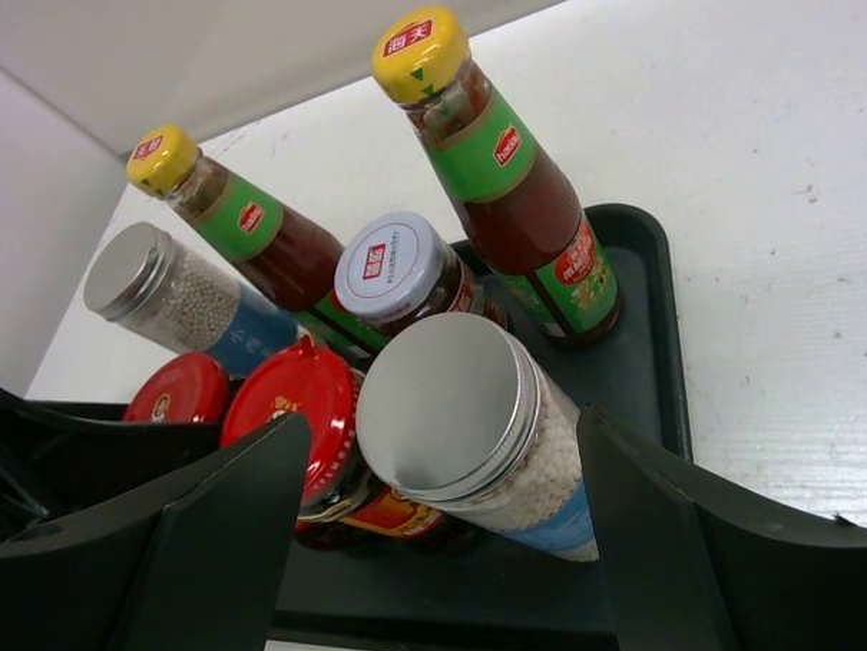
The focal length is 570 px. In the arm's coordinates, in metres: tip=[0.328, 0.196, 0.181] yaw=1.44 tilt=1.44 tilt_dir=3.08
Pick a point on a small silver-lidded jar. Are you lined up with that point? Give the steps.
Small silver-lidded jar: at (466, 426)
Where the gripper would land, going straight down: (461, 436)
Gap right in the image ≈ 0.002 m
Gap up in the image ≈ 0.002 m
Image right, in the arm's axes = (cos(yaw), sin(yaw)) = (cos(1.44), sin(1.44)) = (0.130, 0.991)
Image up, in the arm's axes = (-sin(yaw), cos(yaw)) = (-0.991, 0.130)
Move = gap right * image right + gap up * image up = 0.002 * (0.130, 0.991) + 0.002 * (-0.991, 0.130) = (-0.002, 0.002) m
New position = tip + move = (0.328, 0.196) + (-0.002, 0.002) = (0.326, 0.198) m
Length of the move = sqrt((-0.002)^2 + 0.002^2) = 0.003 m
Lined up (within 0.02 m)? 0.003 < 0.02, so yes
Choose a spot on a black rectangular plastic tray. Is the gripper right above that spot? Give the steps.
Black rectangular plastic tray: at (495, 602)
Where the gripper would land, going straight down: (461, 436)
Gap right in the image ≈ -0.063 m (measured in the arm's xy plane; from this camera angle, the point appears right of the landing spot)
Gap up in the image ≈ -0.022 m
Image right, in the arm's axes = (cos(yaw), sin(yaw)) = (cos(1.44), sin(1.44)) = (0.130, 0.991)
Image up, in the arm's axes = (-sin(yaw), cos(yaw)) = (-0.991, 0.130)
Move = gap right * image right + gap up * image up = -0.063 * (0.130, 0.991) + (-0.022) * (-0.991, 0.130) = (0.014, -0.065) m
New position = tip + move = (0.328, 0.196) + (0.014, -0.065) = (0.342, 0.131) m
Length of the move = sqrt(0.014^2 + (-0.065)^2) = 0.066 m
Lined up (within 0.02 m)? 0.066 >= 0.02, so no
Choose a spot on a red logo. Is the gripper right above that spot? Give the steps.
Red logo: at (416, 32)
Where the gripper would land, going straight down: (461, 436)
Gap right in the image ≈ 0.010 m (measured in the arm's xy plane; from this camera angle, the point appears left of the landing spot)
Gap up in the image ≈ 0.120 m
Image right, in the arm's axes = (cos(yaw), sin(yaw)) = (cos(1.44), sin(1.44)) = (0.130, 0.991)
Image up, in the arm's axes = (-sin(yaw), cos(yaw)) = (-0.991, 0.130)
Move = gap right * image right + gap up * image up = 0.010 * (0.130, 0.991) + 0.120 * (-0.991, 0.130) = (-0.118, 0.026) m
New position = tip + move = (0.328, 0.196) + (-0.118, 0.026) = (0.210, 0.222) m
Length of the move = sqrt((-0.118)^2 + 0.026^2) = 0.121 m
Lined up (within 0.02 m)? 0.121 >= 0.02, so no
